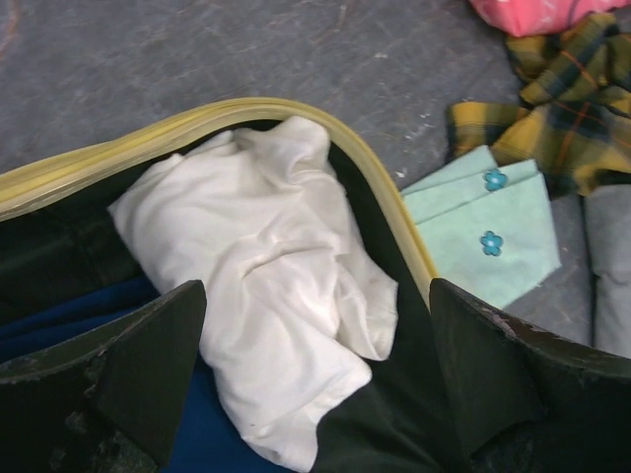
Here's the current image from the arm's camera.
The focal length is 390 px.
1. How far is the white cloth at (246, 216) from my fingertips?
120 millimetres
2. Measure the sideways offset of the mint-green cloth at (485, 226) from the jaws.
Right: 174 millimetres
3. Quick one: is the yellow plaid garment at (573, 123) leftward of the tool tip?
No
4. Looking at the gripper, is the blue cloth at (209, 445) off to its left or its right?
Left
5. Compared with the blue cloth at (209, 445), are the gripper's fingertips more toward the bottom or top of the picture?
Top
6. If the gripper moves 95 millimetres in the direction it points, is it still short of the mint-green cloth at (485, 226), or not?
Yes
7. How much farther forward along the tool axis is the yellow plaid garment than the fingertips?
274 millimetres
